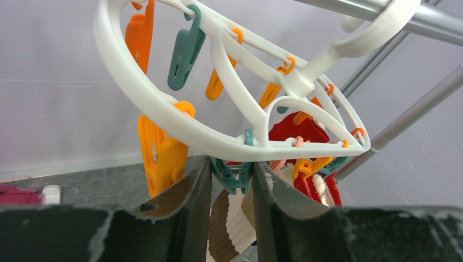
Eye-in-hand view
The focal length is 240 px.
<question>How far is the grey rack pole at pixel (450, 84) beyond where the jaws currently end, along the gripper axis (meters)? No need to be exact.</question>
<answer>0.15 meters.</answer>
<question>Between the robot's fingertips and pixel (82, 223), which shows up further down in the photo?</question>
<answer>Pixel (82, 223).</answer>
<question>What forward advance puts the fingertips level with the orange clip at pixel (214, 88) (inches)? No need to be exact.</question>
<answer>4 inches.</answer>
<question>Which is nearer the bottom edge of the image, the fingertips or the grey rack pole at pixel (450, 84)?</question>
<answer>The fingertips.</answer>
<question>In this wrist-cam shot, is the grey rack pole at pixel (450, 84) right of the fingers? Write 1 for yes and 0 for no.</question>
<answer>1</answer>
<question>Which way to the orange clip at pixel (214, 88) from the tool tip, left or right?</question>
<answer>Left.</answer>
